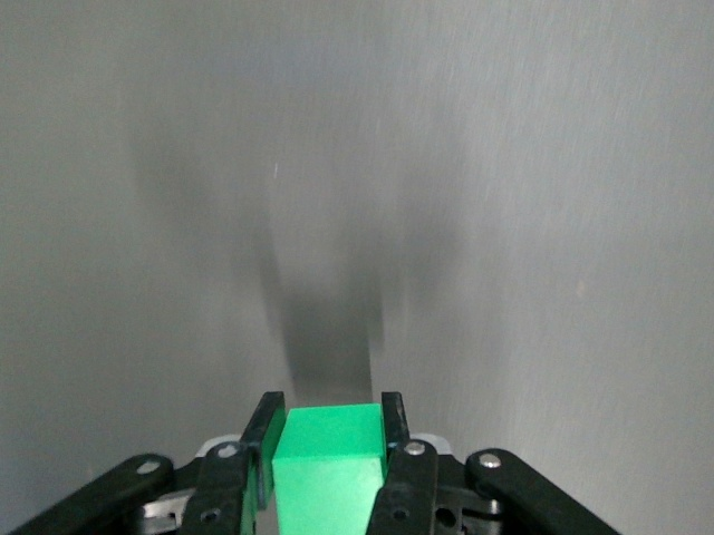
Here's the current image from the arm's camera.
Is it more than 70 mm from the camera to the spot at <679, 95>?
Yes.
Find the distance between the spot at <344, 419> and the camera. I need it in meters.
0.149 m.
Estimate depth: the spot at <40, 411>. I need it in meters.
0.218 m.
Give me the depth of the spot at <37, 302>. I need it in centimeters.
20.9 cm.
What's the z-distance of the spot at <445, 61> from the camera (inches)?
6.6 in.
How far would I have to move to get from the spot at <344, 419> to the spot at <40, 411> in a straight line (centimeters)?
17.3 cm.
